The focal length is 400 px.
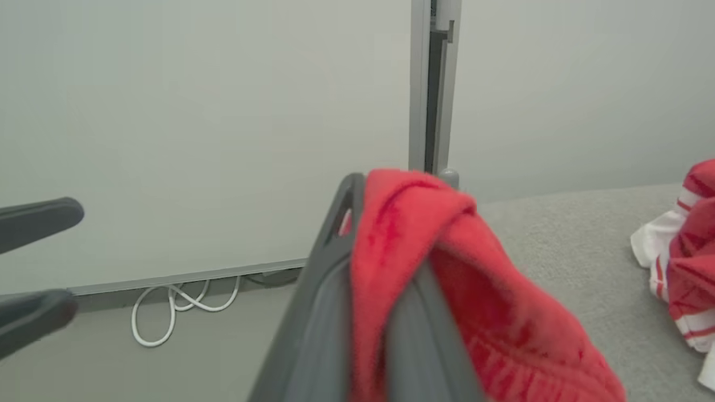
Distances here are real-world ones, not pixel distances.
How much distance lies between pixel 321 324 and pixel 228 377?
68.6 centimetres

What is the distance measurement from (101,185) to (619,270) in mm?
709

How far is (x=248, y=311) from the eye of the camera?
30.65 inches

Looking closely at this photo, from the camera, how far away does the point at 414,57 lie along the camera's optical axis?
0.596 metres

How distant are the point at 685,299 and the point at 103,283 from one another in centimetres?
84.4

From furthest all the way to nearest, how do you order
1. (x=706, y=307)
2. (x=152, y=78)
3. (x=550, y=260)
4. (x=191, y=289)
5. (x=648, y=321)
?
1. (x=191, y=289)
2. (x=152, y=78)
3. (x=550, y=260)
4. (x=648, y=321)
5. (x=706, y=307)

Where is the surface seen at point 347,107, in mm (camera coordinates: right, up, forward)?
(-17, 151, 625)

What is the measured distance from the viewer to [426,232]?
7.6 centimetres

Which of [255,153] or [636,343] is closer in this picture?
[636,343]

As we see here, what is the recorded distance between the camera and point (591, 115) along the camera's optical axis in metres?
0.690

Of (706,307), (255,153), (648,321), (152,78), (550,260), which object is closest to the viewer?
(706,307)

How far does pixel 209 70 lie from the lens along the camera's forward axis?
0.567 meters

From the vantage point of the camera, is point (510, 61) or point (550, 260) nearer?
point (550, 260)

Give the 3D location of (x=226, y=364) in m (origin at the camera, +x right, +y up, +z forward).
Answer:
(-0.218, -0.272, 0.684)

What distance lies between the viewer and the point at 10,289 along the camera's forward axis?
2.359 ft

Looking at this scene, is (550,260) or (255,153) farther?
(255,153)

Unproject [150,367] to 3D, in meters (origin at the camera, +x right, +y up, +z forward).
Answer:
(-0.346, -0.278, 0.684)

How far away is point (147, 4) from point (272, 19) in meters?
0.165

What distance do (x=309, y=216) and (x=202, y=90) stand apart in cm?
28.2

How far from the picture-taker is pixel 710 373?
21.3cm

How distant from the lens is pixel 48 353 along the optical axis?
28.15 inches

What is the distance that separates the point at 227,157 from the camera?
64.3cm

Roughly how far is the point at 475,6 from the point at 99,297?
898mm
